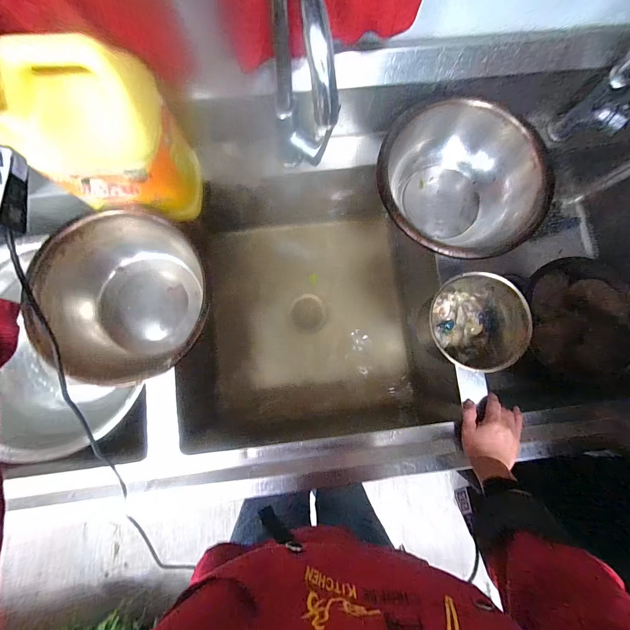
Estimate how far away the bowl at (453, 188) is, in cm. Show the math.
Edges: (376, 177), (552, 177)
Physical size ≈ 32.4 cm
Size in pixels = 552 − 376 = 176 px
Focal length ≈ 310 px
Depth = focal length × physical size / size in pixels = 310 × 32.4 / 176 = 57.1 cm
